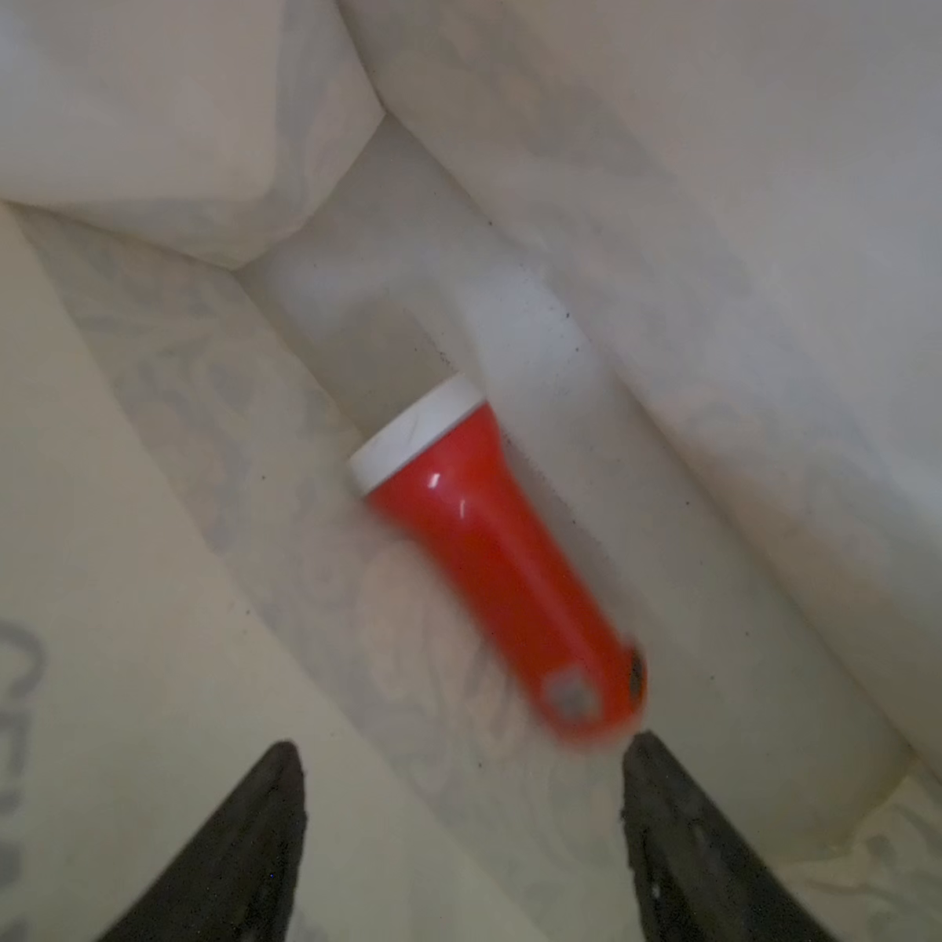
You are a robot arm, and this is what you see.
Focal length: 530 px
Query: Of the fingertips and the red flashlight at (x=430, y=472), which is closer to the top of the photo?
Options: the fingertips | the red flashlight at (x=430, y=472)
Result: the red flashlight at (x=430, y=472)
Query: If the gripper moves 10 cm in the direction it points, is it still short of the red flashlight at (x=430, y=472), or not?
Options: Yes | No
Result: No
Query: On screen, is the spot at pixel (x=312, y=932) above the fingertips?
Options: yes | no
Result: no
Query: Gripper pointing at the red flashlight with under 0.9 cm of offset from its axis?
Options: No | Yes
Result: No
